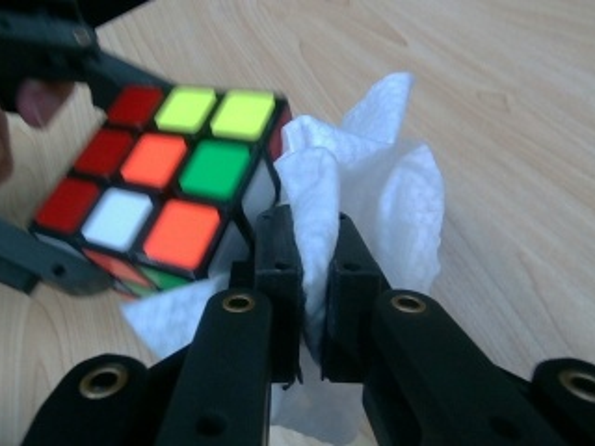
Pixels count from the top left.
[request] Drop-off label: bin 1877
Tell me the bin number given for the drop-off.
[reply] The drop-off is bin 1877.
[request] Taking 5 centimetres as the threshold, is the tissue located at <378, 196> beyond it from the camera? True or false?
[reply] True.
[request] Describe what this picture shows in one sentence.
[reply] A black gripper pinches a crumpled white tissue above a light wooden surface, with a scrambled puzzle cube held by another black gripper beside it.
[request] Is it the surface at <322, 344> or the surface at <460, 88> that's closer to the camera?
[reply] The surface at <322, 344>.
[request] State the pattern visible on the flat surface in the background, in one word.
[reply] Woodgrain
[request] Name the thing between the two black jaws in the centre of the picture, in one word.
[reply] Tissue
